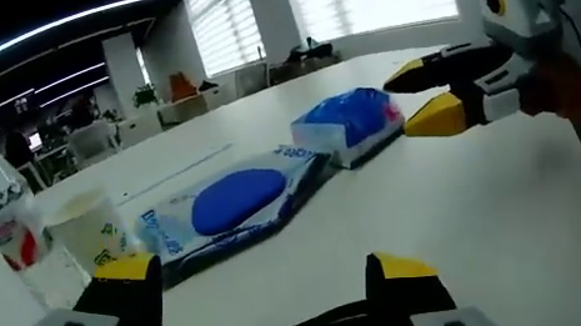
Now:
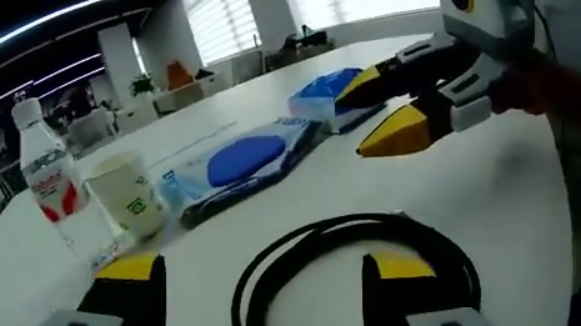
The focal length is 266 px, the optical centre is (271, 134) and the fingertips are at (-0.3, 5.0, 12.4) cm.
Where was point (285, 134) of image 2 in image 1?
[286, 169]
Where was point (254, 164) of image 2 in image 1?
[247, 207]
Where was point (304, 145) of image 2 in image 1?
[308, 185]
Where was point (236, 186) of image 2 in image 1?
[223, 240]
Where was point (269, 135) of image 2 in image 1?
[268, 169]
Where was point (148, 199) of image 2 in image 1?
[118, 250]
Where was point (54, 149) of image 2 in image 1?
[7, 190]
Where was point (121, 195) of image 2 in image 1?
[87, 245]
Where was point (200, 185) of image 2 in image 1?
[183, 231]
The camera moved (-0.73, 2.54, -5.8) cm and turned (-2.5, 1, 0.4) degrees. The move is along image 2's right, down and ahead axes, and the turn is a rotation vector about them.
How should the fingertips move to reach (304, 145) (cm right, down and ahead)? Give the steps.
Match in image 1: (308, 185)
Lens distortion: small
Without the rotation = (308, 185) rotated by (2.5, -1, -0.4) degrees = (303, 173)
Shift in y = 173 - 145 = 28 px
Pixels from centre = 173 - 134 = 39 px
Depth = (focal length · move down - pixels from centre · move ahead) / shift = (266 · 2.54 - 39 · (-5.8)) / 28 = (675.64 - (-226.2)) / 28 = 901.84 / 28 = 32.2 cm
Right of the camera = (x - centre x) · depth / focal length = (304 - 271) · 32.2 / 266 = 4.0 cm
Down from the camera = (y - centre y) · depth / focal length = (145 - 134) · 32.2 / 266 = 1.3 cm
Offset = (right, down, depth) - fingertips = (4.0, 1.3, 32.2) - (-0.3, 5.0, 12.4) = (4.3, -3.7, 19.8) cm
Between the fingers? no
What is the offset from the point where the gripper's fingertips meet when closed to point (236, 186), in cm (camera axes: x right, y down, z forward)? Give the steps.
Match in image 1: (223, 240)
Lens distortion: too large to triangulate
Estimated depth ≈ 27.2 cm
Right of the camera = (x - centre x) · depth / focal length = (236 - 271) · 27.2 / 266 = -3.6 cm
Down from the camera = (y - centre y) · depth / focal length = (186 - 134) · 27.2 / 266 = 5.3 cm
Offset = (right, down, depth) - fingertips = (-3.6, 5.3, 27.2) - (-0.3, 5.0, 12.4) = (-3.3, 0.3, 14.8) cm
Between the fingers? no
